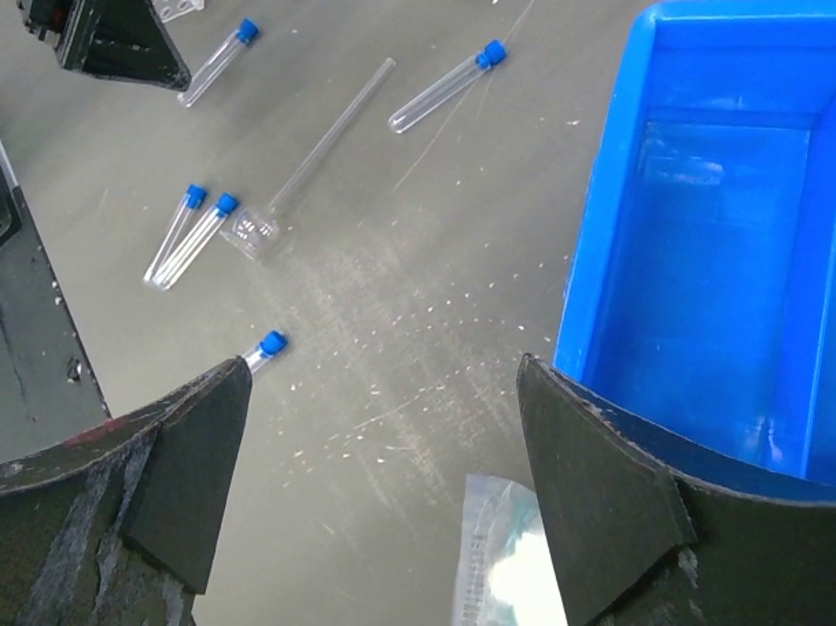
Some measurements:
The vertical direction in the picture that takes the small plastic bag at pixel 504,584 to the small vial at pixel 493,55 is up.
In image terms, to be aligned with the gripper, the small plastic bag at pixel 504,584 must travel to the left.
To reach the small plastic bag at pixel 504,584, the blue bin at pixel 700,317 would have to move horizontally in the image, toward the left.
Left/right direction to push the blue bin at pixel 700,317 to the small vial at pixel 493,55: left.
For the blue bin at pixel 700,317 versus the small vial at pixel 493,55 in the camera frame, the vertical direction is down.
